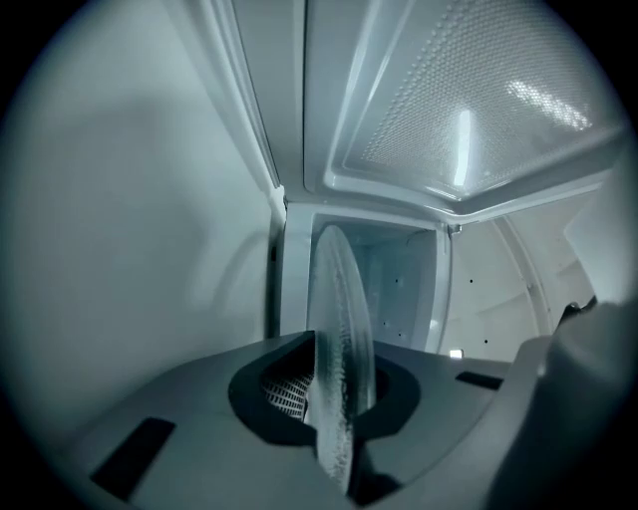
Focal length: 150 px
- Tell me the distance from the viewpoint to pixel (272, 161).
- Estimated at 8.4 centimeters.
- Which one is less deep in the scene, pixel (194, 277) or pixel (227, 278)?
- It looks like pixel (194, 277) is nearer.
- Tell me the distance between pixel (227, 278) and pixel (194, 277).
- Roughly 2.9 centimeters in a straight line.
